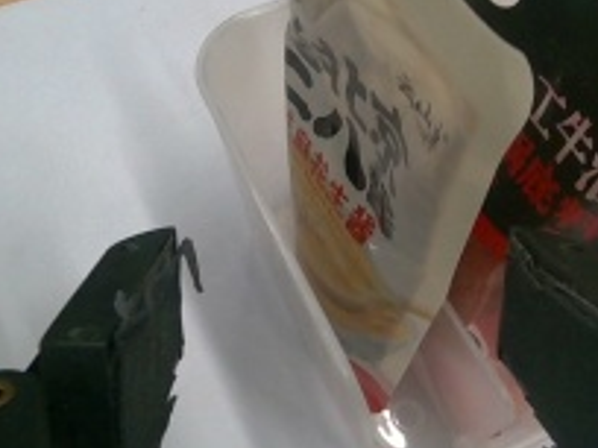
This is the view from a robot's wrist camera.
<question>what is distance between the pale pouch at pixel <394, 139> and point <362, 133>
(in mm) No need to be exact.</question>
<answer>18 mm.</answer>
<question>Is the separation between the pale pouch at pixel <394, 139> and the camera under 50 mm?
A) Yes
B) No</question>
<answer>B</answer>
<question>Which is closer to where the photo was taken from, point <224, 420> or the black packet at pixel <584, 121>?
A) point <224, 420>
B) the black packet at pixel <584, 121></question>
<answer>B</answer>
